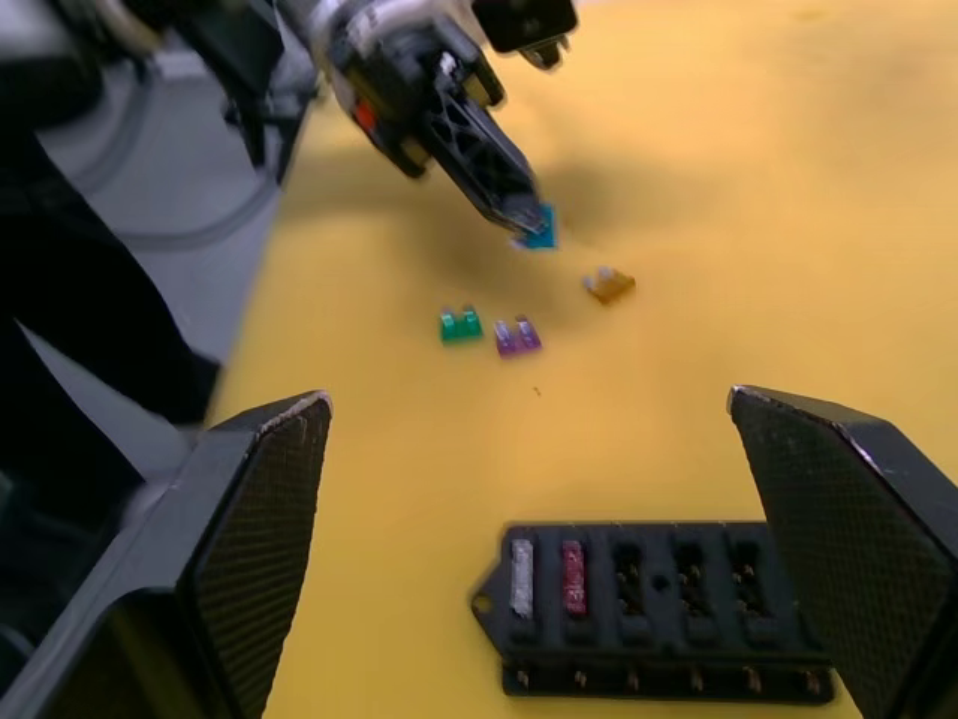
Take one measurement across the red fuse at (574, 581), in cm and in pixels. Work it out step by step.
True size ≈ 2.2 cm
Edges: (573, 541), (575, 616)
Apparent size = sqrt((575 - 573)^2 + (616 - 541)^2) = 75 px
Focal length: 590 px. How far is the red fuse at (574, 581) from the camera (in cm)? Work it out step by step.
Distance = focal length * true size / apparent size = 590 * 2.2 / 75 = 17.3 cm
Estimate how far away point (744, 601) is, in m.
0.172
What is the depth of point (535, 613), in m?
0.176
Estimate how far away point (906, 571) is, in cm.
6.3
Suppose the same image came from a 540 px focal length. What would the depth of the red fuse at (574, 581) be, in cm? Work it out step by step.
Distance = focal length * true size / apparent size = 540 * 2.2 / 75 = 15.8 cm
